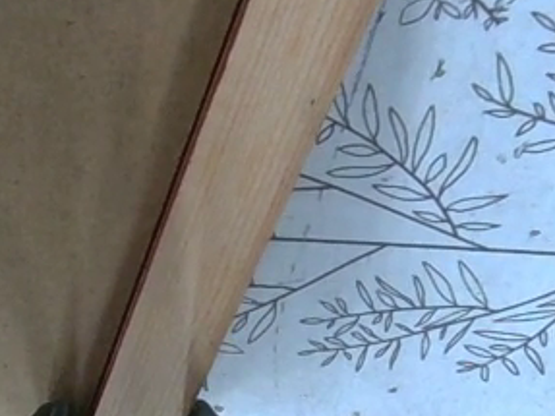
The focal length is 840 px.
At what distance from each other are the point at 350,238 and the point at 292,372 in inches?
1.11

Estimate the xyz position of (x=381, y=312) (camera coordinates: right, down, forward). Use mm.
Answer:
(17, 18, 146)

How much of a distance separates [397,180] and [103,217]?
0.046m

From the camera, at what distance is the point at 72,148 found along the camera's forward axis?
4.95 inches

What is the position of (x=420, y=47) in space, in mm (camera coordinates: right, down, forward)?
(19, -22, 127)

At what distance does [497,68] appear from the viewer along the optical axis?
0.129m

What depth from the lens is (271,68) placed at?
0.114m

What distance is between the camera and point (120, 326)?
13.9 cm

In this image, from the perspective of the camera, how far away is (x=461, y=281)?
0.144 metres

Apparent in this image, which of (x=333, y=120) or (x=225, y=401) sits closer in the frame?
(x=333, y=120)

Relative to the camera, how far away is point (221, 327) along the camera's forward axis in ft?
0.423

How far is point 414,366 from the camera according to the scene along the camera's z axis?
0.151 meters

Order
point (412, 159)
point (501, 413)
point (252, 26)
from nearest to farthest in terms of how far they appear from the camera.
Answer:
point (252, 26) < point (412, 159) < point (501, 413)

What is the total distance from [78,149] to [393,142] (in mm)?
47

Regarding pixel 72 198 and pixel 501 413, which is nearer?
pixel 72 198

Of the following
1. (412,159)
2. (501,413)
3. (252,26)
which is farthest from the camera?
(501,413)

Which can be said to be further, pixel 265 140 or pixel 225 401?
pixel 225 401

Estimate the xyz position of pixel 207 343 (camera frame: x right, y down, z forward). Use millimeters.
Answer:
(-11, 21, 130)

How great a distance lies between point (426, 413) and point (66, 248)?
72 mm

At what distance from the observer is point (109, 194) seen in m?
0.129

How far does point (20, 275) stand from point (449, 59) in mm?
74

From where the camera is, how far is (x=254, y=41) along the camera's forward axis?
112mm

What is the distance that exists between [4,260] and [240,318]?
1.64 inches
